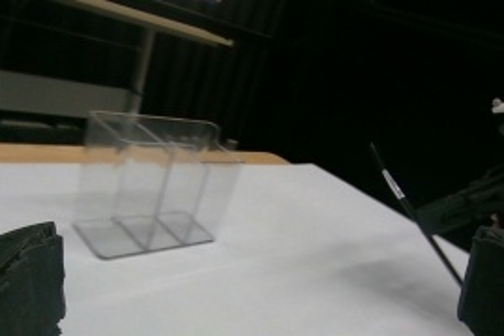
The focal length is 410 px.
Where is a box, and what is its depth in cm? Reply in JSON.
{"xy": [148, 183], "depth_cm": 31.0}
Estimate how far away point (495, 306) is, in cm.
8.3
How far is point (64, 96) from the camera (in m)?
1.699
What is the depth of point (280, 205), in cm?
54.5
